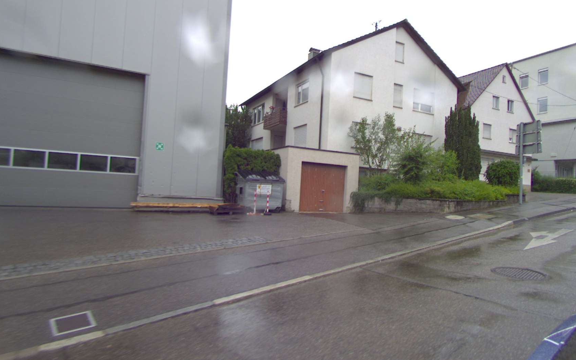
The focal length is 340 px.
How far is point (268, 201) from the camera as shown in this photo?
12.5m

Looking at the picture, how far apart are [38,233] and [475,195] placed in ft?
49.1

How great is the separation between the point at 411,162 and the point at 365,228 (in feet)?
20.7

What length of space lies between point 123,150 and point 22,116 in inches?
130

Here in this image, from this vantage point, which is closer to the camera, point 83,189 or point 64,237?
point 64,237

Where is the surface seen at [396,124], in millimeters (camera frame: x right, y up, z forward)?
(6596, 3269, 20652)

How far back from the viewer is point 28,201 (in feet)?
37.8

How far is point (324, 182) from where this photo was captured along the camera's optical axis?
1545 cm

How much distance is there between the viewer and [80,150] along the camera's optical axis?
40.1 feet

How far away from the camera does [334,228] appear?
359 inches

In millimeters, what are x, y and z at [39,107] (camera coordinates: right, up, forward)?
(-8666, 2434, 11630)

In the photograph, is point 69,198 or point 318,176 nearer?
point 69,198

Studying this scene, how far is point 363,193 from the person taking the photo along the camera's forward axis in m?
15.5

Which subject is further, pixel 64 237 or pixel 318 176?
pixel 318 176

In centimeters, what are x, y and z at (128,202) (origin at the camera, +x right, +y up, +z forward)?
(-611, -84, 1288)

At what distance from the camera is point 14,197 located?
11.4 m

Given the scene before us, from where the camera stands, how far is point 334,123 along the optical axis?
1837 centimetres

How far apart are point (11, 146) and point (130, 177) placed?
3821 mm

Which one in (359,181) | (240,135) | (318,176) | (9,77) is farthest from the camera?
(240,135)

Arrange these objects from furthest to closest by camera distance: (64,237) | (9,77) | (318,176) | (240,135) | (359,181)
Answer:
1. (240,135)
2. (359,181)
3. (318,176)
4. (9,77)
5. (64,237)

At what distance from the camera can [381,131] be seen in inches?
778

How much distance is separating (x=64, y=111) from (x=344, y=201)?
11817 mm

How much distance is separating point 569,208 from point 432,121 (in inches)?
334
